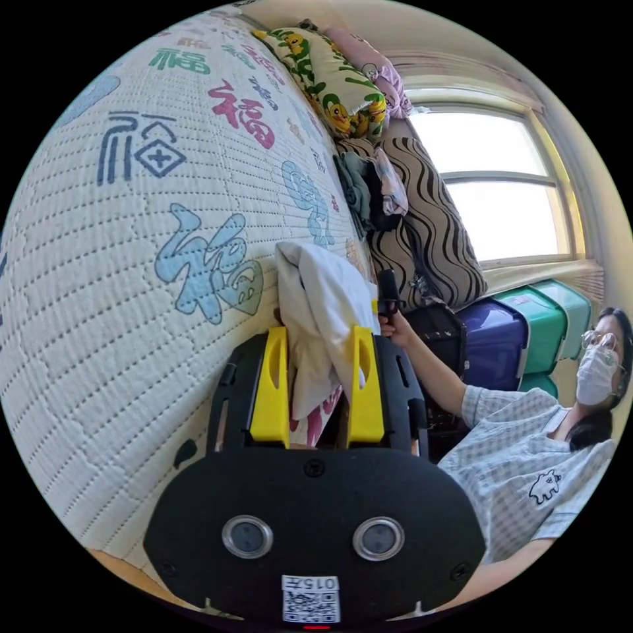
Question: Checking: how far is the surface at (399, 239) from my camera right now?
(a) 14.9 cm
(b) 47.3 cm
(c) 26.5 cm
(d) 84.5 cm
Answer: d

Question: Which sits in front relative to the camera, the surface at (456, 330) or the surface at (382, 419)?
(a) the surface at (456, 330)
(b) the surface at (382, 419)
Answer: b

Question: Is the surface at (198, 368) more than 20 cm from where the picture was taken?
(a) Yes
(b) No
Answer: b

